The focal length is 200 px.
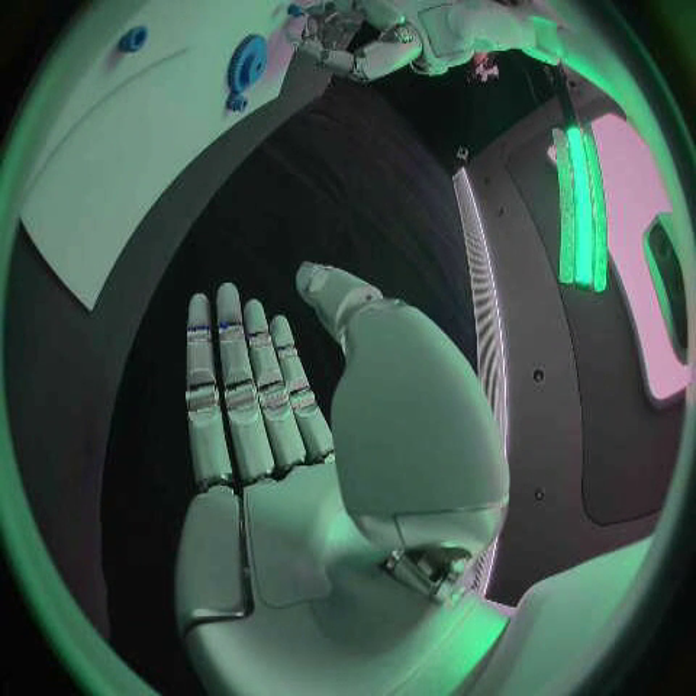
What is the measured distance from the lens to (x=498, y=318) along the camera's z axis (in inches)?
54.55

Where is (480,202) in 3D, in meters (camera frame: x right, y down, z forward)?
(1.575, -1.331, 1.652)

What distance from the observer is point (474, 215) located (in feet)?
5.602

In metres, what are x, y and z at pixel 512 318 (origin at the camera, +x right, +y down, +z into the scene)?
(1.431, -0.197, 1.262)

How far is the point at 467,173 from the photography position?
1.841 m

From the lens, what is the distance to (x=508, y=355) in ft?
4.131

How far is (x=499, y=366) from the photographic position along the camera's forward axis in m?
1.296

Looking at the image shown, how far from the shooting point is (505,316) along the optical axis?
1330mm

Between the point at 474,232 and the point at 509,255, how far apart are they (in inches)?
19.44

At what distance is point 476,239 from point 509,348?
101.0 cm

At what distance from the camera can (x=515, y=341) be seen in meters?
1.215

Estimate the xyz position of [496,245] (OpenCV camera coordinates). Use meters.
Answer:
(1.516, -0.804, 1.461)

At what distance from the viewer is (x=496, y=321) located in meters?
1.388

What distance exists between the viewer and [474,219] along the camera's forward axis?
5.575 feet
